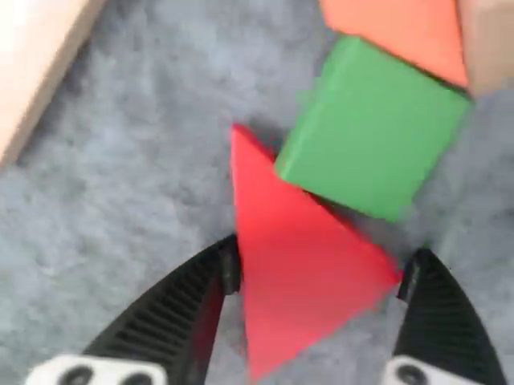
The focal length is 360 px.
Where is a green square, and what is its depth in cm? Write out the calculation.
Location: (375, 128)
Edge pixels: (337, 202), (407, 64)
Span in pixels = √((407 − 337)² + (202 − 64)²) = 155 px
Real span ≈ 3.7 cm
Depth = focal length × real span ÷ span in pixels = 360 × 3.7 ÷ 155 = 8.6 cm
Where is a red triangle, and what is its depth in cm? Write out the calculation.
Location: (313, 274)
Edge pixels: (240, 253), (366, 241)
Span in pixels = √((366 − 240)² + (253 − 241)²) = 127 px
Real span ≈ 3.8 cm
Depth = focal length × real span ÷ span in pixels = 360 × 3.8 ÷ 127 = 10.8 cm
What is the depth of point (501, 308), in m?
0.120
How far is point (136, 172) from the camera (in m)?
0.106
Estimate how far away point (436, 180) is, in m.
0.101
